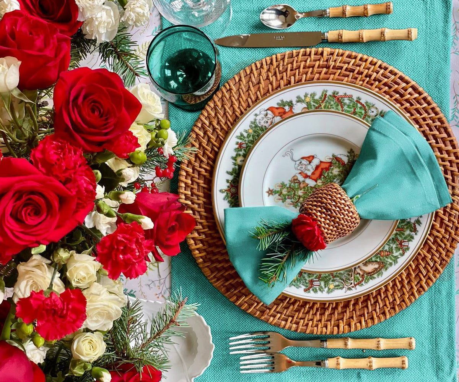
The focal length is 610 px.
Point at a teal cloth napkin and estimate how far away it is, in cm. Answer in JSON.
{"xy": [371, 177], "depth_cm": 70.6}
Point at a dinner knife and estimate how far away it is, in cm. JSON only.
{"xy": [316, 38], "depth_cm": 75.7}
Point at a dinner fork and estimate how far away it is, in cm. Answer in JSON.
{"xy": [283, 342], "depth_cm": 75.8}
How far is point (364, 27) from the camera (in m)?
0.77
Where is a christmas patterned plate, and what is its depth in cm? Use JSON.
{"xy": [280, 112], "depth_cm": 74.1}
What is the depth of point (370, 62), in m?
0.74
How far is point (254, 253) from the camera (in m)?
0.71
